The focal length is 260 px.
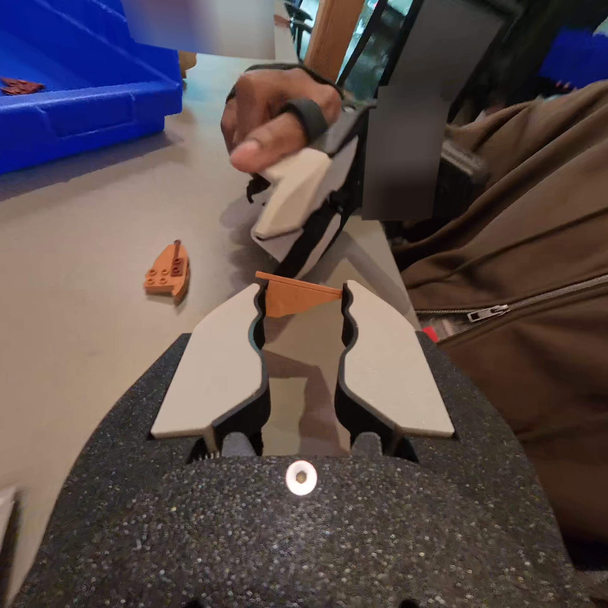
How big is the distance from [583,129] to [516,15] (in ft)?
2.12

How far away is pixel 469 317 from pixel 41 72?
525mm

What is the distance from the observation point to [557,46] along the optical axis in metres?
1.22

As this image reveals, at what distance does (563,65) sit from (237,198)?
1.90 m

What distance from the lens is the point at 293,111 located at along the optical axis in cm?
14.0

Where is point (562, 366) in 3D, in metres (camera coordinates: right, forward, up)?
(0.209, 0.206, -0.051)

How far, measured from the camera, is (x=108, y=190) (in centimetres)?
22.0

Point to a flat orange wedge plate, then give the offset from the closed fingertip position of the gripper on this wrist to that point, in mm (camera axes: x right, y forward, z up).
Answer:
(296, 297), offset (-3, -6, -6)

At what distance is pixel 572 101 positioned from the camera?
26.8 cm

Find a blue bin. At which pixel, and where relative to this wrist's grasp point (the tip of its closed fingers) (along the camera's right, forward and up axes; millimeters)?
(82, 108), offset (-171, 53, 142)

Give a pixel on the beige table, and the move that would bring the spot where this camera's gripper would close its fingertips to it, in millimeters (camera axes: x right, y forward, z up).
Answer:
(82,329), offset (-132, 9, -25)

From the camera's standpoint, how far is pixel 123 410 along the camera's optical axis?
0.217 feet

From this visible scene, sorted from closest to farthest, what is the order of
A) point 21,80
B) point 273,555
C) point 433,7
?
1. point 273,555
2. point 21,80
3. point 433,7

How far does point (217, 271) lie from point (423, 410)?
7.32 inches

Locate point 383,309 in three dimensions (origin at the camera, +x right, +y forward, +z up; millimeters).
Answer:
(33, 105, -2)

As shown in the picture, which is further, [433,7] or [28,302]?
[433,7]

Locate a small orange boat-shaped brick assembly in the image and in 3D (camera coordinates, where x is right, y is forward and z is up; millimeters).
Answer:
(167, 273), at (-97, 182, 22)

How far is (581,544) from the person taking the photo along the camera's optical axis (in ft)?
0.65

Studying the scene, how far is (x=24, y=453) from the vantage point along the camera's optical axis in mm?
117

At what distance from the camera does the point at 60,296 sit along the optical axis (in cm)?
15.9

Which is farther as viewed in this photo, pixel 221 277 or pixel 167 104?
pixel 167 104
